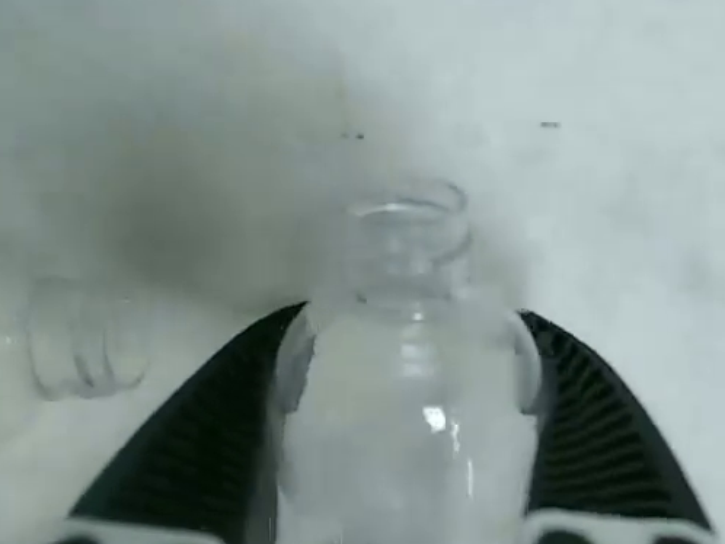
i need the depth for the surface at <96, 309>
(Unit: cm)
12.8 cm
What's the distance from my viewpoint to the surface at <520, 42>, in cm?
9.8 cm
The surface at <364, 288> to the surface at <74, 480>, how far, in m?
0.083 m
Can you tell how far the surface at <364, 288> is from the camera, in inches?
4.6 in
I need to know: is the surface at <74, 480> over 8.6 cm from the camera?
yes
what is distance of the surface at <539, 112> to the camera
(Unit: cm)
10.2 cm
